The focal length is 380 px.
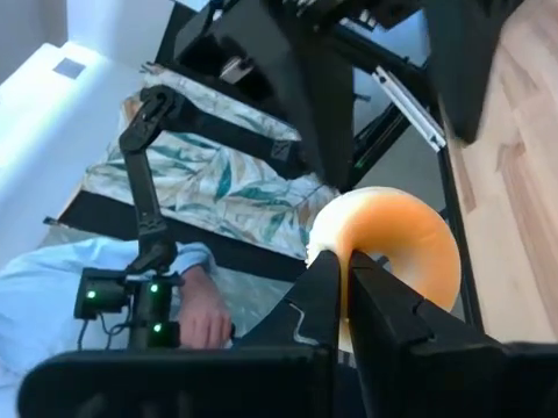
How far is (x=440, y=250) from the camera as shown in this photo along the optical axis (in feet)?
0.38

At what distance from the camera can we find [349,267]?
9.6 centimetres

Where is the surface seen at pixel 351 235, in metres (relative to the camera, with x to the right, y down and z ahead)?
(0.022, 0.008, 0.112)

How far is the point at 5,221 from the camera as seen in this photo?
2.99 m

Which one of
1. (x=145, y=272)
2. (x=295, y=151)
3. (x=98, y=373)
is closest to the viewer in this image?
(x=98, y=373)

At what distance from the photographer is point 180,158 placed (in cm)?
275.4

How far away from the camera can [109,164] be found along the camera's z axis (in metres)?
2.46

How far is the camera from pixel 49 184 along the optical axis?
3145 millimetres

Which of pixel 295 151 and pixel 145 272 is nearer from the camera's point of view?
pixel 145 272

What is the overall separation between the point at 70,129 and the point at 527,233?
144.72 inches

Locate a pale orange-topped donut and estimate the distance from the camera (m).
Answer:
(399, 258), 0.117 m

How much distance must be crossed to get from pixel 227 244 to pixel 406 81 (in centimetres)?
207.3

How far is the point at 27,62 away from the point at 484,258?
13.671 ft

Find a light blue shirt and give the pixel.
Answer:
[41, 289]

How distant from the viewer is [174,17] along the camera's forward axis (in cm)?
306.8

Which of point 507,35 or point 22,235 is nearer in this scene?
point 507,35

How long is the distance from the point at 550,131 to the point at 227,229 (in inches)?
90.73

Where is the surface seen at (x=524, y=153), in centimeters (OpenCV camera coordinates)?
(25.1, -5.6, 36.3)

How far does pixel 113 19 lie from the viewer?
127.91 inches
